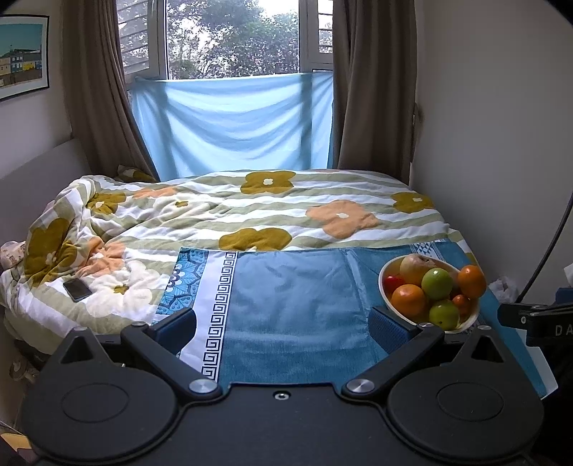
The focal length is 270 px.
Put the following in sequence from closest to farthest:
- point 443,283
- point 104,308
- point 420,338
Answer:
point 420,338 < point 443,283 < point 104,308

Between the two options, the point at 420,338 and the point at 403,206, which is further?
the point at 403,206

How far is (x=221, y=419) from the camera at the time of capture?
51 mm

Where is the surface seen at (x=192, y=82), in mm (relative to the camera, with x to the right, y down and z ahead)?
(-555, -1026, 1357)

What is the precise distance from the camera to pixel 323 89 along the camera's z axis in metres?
1.46

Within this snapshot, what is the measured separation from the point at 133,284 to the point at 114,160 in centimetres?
123.0

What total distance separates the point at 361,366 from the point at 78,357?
0.35 meters

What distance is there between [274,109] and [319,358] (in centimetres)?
154.9

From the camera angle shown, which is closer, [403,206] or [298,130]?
[403,206]

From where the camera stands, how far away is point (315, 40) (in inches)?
49.76

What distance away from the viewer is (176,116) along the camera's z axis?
1465 millimetres

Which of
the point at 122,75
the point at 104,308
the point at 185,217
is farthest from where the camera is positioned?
the point at 122,75

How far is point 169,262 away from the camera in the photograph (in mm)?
851

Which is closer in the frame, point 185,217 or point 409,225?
point 409,225

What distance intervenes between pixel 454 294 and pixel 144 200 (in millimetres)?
1256

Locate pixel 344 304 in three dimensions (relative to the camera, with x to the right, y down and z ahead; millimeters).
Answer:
(107, 95, 440)

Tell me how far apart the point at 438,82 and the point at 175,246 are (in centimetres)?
150.3

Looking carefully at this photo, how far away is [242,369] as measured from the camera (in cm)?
34.3

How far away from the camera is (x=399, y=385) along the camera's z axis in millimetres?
59

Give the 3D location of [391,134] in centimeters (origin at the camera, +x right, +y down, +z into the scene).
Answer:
(68.4, -71.0, 145.5)

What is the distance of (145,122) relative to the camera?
145.5cm

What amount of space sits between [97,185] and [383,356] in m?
1.53

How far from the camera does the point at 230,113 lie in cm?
150.2
